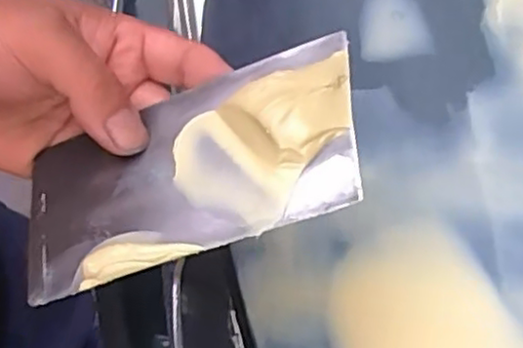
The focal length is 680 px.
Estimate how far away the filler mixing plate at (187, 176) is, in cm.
25.3
